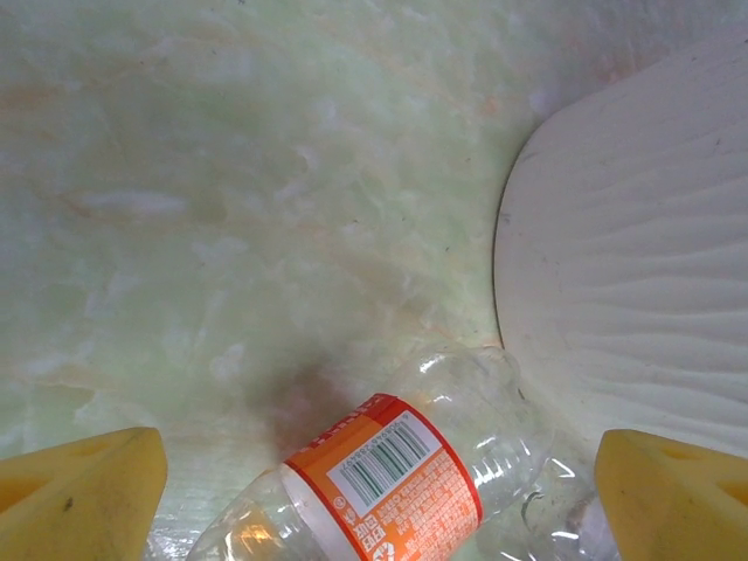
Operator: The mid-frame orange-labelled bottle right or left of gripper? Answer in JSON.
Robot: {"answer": "right"}
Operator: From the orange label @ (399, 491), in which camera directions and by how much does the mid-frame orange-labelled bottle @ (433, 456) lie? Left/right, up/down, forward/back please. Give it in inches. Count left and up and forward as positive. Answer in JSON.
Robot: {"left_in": -0.4, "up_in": 0.3, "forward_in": 0.3}
